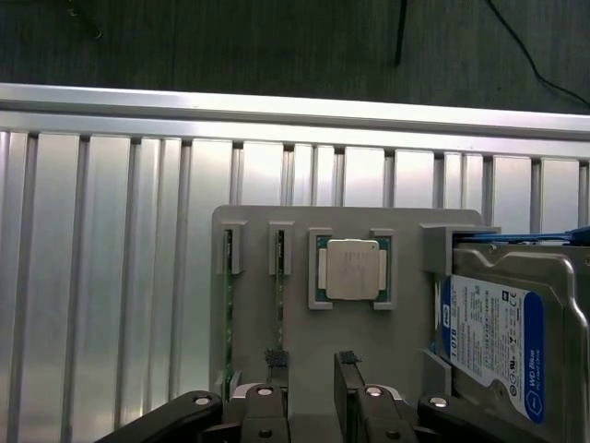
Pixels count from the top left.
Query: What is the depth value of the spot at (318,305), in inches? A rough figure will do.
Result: The spot at (318,305) sits about 10 in away.
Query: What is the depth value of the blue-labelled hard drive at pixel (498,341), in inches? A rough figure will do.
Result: The blue-labelled hard drive at pixel (498,341) sits about 8 in away.
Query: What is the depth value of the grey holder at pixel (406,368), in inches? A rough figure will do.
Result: The grey holder at pixel (406,368) sits about 11 in away.
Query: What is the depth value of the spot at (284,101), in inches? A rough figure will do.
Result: The spot at (284,101) sits about 11 in away.
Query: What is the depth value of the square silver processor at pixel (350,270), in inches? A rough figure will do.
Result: The square silver processor at pixel (350,270) sits about 10 in away.
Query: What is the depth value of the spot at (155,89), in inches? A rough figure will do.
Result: The spot at (155,89) sits about 45 in away.
